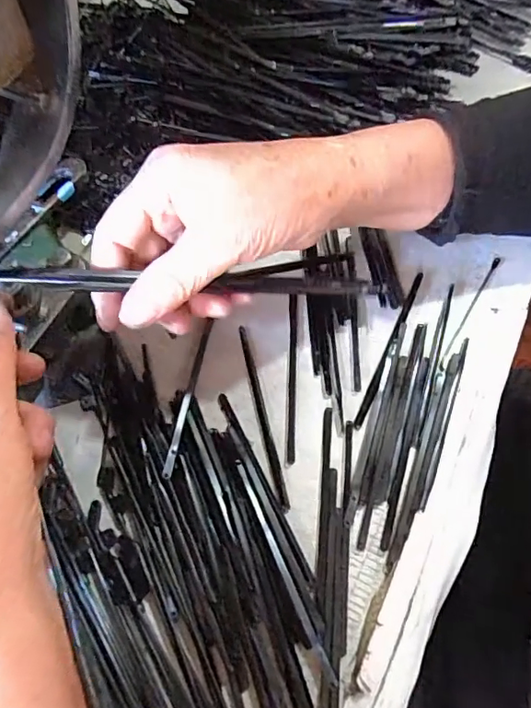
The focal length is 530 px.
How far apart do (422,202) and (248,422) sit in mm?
137

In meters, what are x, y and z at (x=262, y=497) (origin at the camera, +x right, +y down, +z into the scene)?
(-0.001, 0.067, 0.246)

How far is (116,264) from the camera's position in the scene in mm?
233

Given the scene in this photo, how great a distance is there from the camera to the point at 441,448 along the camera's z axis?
0.25 metres

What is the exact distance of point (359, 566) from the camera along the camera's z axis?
0.23 m

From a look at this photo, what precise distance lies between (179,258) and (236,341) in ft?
0.24

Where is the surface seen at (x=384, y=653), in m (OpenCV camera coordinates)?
(0.047, 0.119, 0.210)

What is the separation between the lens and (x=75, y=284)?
0.743 feet

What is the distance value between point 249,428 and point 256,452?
1.3cm

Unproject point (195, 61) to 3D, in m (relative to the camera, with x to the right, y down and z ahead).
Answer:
(-0.048, -0.201, 0.361)

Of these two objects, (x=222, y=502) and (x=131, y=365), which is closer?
(x=222, y=502)

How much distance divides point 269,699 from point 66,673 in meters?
0.09

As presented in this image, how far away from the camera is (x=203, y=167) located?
0.722 ft

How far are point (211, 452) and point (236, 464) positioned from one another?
14mm

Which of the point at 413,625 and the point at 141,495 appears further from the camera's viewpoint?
the point at 141,495

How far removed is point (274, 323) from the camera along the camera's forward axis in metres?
0.29

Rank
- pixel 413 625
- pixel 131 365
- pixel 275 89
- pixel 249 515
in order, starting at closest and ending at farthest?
pixel 413 625, pixel 249 515, pixel 131 365, pixel 275 89

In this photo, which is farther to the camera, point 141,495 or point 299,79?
point 299,79

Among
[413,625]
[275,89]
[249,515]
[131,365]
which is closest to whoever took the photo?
[413,625]

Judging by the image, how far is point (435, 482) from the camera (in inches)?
9.63

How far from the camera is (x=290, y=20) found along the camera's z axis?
0.38 metres

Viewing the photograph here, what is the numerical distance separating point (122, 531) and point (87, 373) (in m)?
0.09

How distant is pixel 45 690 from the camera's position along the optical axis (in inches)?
5.93
